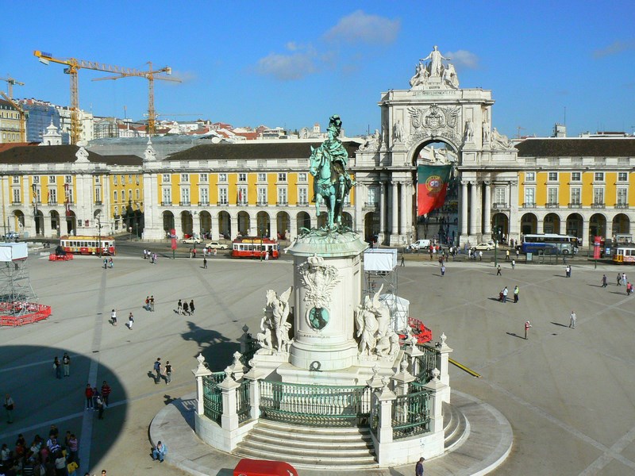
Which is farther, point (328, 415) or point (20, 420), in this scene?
point (20, 420)

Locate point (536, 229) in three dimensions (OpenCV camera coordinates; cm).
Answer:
(2430, -93, 7725)

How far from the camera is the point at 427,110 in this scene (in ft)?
245

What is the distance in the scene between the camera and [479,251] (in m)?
66.6

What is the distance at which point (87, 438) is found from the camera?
21.1 metres

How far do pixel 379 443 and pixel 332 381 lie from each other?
2.72m

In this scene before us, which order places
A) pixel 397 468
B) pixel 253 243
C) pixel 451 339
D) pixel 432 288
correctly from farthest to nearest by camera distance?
pixel 253 243 → pixel 432 288 → pixel 451 339 → pixel 397 468

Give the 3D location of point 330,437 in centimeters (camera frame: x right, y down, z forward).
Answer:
(36, 551, 1917)

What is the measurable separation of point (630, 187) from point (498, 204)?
45.9 ft

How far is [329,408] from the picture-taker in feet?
64.6

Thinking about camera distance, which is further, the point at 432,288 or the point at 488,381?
the point at 432,288

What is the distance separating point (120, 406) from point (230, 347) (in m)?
8.13

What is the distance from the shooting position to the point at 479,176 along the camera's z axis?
73.6 metres

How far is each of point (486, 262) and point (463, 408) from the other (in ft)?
138

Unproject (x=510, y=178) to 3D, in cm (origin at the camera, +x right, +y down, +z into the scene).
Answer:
(2042, -633, 7344)

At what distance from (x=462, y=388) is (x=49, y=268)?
44.5 m

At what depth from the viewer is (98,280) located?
52.5 meters

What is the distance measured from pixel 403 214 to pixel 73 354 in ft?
163

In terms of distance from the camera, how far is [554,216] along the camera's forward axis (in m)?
77.2

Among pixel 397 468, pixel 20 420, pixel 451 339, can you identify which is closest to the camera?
pixel 397 468

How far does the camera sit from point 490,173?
73625mm

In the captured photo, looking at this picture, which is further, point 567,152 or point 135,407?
point 567,152

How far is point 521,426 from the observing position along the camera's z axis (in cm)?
2170
